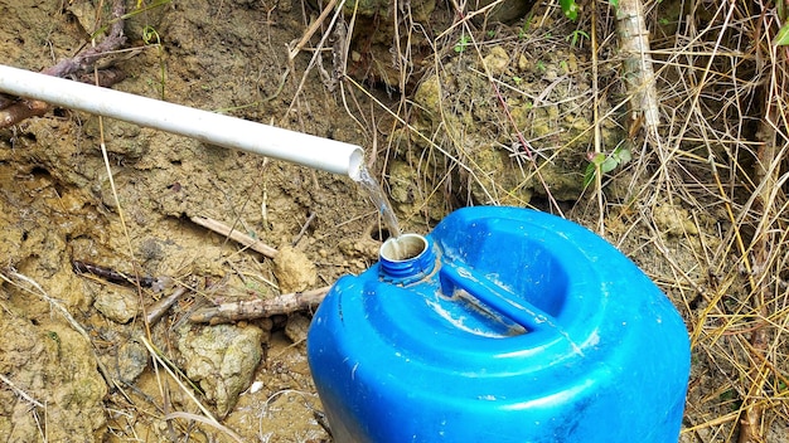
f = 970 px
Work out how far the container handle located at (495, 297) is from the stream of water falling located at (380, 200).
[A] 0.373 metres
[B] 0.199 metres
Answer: [B]
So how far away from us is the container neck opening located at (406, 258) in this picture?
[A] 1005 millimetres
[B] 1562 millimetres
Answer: [A]
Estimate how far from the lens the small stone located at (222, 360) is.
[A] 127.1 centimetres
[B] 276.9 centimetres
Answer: [A]
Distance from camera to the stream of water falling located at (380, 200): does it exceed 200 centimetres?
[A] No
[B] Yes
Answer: [A]
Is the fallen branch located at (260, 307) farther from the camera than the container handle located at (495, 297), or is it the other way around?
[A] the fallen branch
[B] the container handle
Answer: [A]
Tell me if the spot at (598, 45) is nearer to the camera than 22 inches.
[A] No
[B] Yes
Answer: [A]
